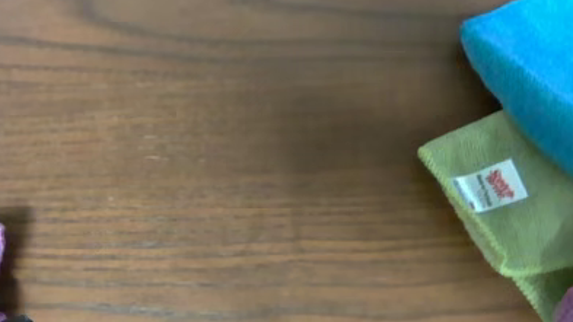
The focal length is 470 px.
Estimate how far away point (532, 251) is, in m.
0.235
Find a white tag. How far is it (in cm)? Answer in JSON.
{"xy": [492, 188], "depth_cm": 24.1}
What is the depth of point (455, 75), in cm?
27.9
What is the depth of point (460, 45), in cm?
28.4
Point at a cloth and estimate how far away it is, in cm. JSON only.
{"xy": [547, 235], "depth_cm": 23.7}
